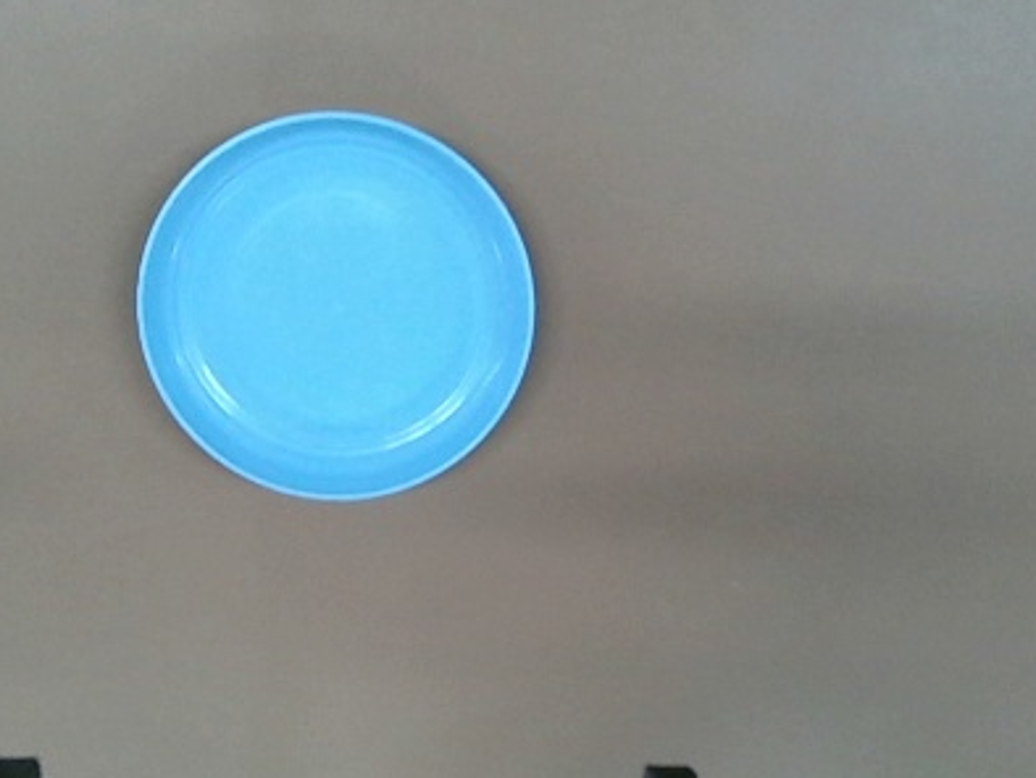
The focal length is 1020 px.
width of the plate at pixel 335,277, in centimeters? 19.7
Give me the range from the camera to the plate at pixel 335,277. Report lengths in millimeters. 519
